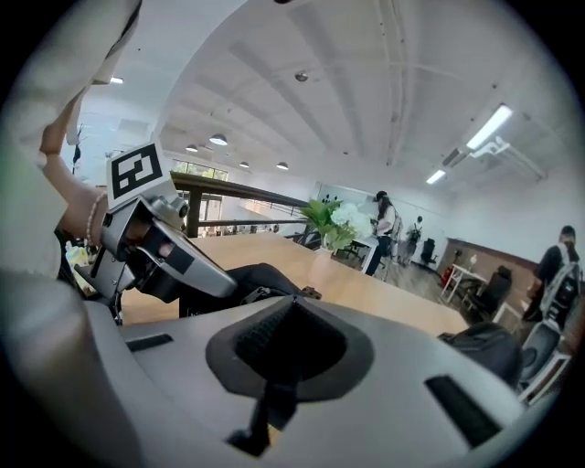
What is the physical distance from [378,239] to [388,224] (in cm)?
29.6

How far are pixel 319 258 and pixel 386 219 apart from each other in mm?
2122

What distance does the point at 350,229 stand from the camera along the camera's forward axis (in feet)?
1.173

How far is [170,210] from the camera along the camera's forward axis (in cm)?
12.6

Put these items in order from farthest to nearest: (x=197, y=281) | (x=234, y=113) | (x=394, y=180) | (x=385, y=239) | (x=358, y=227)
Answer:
(x=394, y=180) > (x=234, y=113) > (x=385, y=239) > (x=358, y=227) > (x=197, y=281)

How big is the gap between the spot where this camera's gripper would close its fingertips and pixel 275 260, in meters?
0.449

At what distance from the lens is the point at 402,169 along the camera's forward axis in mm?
4081

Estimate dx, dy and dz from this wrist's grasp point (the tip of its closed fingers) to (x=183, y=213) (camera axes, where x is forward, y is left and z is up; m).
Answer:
(0.044, 0.137, 0.076)

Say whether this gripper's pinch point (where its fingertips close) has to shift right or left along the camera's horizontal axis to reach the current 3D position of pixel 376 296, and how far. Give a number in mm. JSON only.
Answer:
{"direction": "right", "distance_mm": 314}

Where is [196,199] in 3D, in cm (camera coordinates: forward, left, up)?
(59.4, 48.6, 15.5)

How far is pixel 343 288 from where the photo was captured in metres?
0.463

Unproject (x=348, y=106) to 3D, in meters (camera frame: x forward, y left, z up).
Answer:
(2.511, -1.311, 2.982)

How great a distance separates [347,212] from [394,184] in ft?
18.355

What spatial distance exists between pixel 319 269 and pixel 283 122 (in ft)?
16.414

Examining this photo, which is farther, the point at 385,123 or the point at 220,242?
the point at 385,123

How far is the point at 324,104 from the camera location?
2686 millimetres

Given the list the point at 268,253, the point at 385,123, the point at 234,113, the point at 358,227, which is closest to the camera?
the point at 358,227

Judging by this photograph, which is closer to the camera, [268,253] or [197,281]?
[197,281]

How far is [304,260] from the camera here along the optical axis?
617mm

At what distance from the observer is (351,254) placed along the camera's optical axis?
3.476 metres

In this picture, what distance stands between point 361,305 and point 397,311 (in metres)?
0.147

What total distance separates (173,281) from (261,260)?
41.1 centimetres

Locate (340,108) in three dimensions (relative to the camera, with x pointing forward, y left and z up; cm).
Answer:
(266.2, -115.3, 304.2)

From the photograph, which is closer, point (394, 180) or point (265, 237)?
point (265, 237)

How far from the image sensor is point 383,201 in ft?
6.830

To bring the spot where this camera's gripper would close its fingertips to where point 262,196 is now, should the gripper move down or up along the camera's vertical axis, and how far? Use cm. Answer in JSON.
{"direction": "up", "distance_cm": 29.3}

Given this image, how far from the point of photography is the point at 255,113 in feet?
11.166
